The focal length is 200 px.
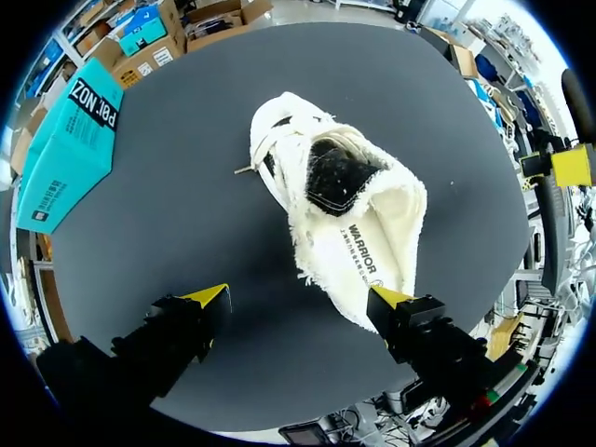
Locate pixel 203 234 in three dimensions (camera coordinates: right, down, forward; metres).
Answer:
(-0.107, 0.017, 0.200)

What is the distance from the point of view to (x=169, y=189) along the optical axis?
8.11 inches

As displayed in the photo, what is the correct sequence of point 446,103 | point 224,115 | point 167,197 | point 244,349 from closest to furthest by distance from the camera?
1. point 244,349
2. point 167,197
3. point 224,115
4. point 446,103

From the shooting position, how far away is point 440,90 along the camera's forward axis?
0.867 ft

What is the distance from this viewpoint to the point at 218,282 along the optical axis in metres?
0.19

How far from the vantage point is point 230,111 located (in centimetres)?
22.7

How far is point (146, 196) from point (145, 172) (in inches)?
1.48

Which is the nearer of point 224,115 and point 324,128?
point 324,128

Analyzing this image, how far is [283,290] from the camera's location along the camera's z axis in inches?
7.72

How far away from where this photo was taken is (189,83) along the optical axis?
0.773ft

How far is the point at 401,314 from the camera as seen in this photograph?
7.0 cm

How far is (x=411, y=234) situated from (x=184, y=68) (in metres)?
0.44

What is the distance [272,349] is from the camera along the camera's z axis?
0.606 feet

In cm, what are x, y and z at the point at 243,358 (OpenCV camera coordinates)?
(-6.6, 16.4, 18.0)

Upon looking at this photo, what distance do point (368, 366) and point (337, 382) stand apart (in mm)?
44

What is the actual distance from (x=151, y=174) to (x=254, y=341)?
25.0 centimetres

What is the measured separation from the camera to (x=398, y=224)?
0.13 metres

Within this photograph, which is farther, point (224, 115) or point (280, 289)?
point (224, 115)

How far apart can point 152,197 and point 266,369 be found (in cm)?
25.7

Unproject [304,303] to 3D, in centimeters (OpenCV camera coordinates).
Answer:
(0.5, 8.9, 19.5)

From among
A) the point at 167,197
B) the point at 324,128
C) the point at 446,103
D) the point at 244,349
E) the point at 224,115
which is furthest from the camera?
the point at 446,103

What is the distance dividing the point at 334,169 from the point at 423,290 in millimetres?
201
